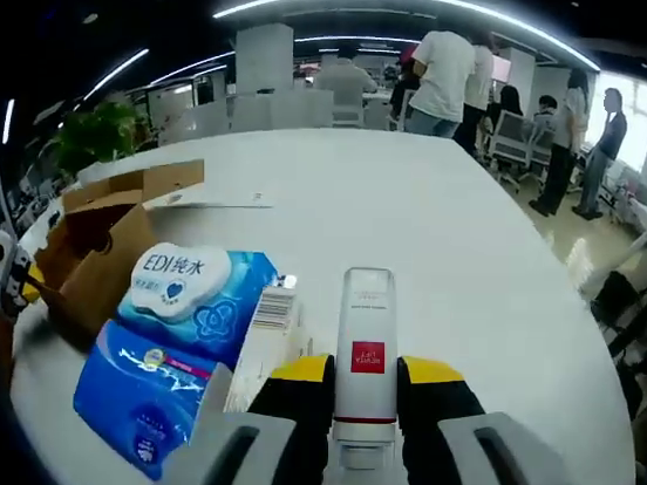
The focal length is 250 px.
What depth does the camera see the spot at (445,197) at? Tell me briefly. 41.5 centimeters or so.
From where the camera is, is the spot at (256,72) the more distant one compared to the spot at (532,143)? (yes/no) yes
Is the spot at (474,255) out past 20 centimeters from the camera? (yes/no) yes
What's the distance to the spot at (520,248) from the camera position? Answer in a sentence. It's roughly 29.1 centimeters from the lens.
